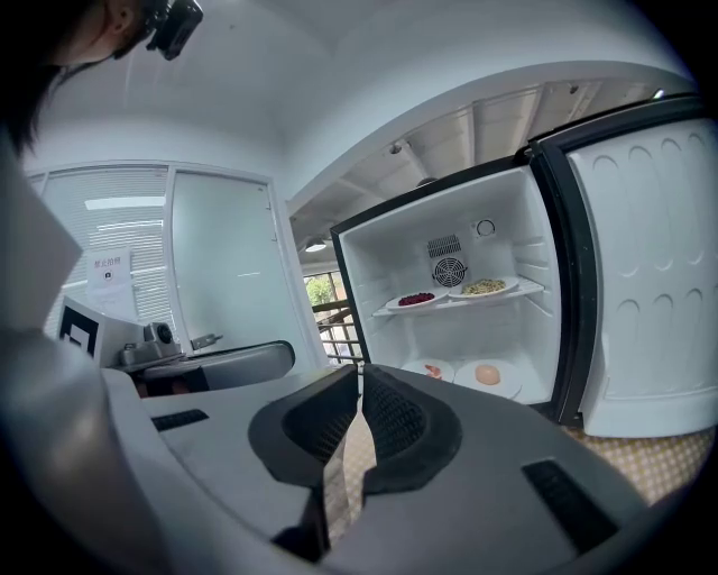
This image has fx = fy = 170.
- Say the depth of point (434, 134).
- 237.4 cm
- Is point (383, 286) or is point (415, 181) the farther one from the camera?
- point (415, 181)
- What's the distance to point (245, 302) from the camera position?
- 114.4 cm
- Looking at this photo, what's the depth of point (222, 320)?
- 98.1 cm
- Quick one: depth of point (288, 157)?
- 156.2 cm
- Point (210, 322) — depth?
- 90.9 cm
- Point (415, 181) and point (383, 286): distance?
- 428.9 cm
